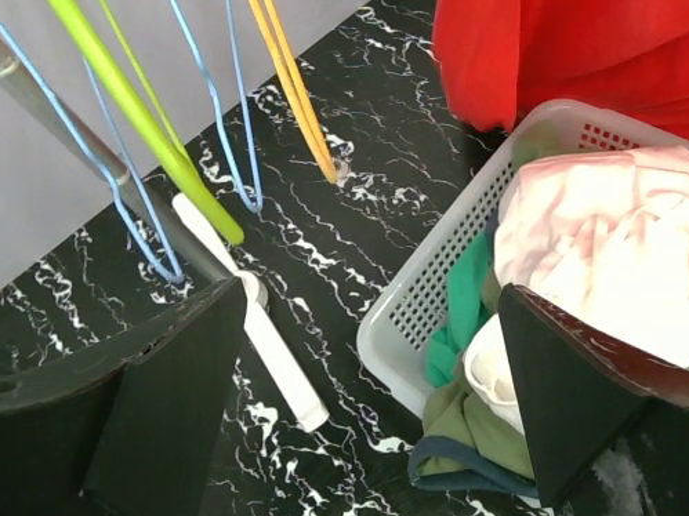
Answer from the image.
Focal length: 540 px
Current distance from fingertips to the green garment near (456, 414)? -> about 303 millimetres
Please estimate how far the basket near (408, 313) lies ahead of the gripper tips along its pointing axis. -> about 191 millimetres
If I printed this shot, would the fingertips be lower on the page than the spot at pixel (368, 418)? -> no
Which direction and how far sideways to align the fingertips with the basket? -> right 30 millimetres
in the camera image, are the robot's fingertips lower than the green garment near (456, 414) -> no
